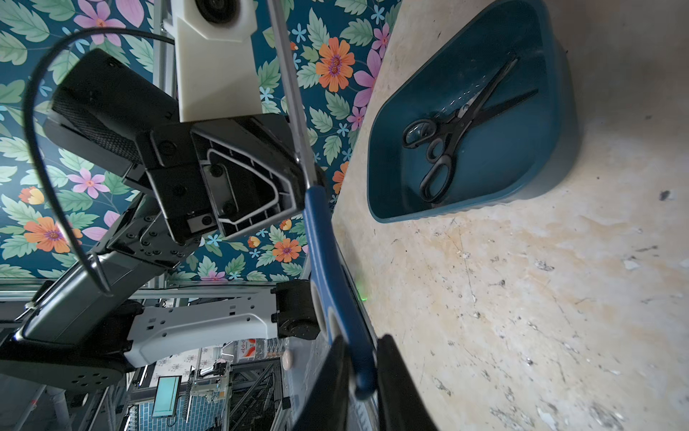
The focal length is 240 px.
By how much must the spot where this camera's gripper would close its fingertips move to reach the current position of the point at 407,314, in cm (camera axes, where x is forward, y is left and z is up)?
(24.5, -7.8, -8.5)

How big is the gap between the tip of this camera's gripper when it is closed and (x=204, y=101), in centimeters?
14.2

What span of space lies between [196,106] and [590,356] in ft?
0.99

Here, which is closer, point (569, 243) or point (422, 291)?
point (569, 243)

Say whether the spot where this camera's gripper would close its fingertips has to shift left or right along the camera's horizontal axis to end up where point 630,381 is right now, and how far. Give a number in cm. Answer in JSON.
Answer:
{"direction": "right", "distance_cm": 17.9}

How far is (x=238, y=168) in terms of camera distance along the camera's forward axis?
0.416 ft

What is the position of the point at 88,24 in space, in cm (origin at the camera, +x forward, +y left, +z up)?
(41.4, 45.3, 29.7)

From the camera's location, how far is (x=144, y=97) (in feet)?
0.53

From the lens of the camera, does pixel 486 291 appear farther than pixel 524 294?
Yes

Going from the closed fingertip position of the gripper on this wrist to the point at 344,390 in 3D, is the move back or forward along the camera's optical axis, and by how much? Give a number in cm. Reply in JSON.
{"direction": "back", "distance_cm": 2.6}

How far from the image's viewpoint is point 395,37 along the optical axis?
46.4 cm

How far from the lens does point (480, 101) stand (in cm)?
26.2

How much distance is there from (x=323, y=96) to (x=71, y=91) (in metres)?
0.47

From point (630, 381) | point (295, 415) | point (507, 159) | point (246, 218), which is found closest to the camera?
point (246, 218)

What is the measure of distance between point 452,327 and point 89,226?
29.18 inches

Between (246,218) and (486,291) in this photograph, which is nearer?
(246,218)

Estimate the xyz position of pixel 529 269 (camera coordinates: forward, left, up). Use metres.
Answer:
(0.215, -0.157, -0.049)

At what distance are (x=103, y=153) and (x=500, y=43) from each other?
34.0cm

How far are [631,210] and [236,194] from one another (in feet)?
0.83

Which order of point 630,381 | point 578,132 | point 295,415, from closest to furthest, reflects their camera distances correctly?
point 630,381 → point 578,132 → point 295,415

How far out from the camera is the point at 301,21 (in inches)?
19.37

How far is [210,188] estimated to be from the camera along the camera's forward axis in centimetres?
12.6

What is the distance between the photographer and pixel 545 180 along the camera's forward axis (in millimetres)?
179

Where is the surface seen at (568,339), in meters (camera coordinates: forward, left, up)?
(0.186, -0.166, -0.093)

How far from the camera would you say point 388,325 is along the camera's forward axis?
37.4 centimetres

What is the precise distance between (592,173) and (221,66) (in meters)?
0.27

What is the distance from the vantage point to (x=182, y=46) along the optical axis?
125 mm
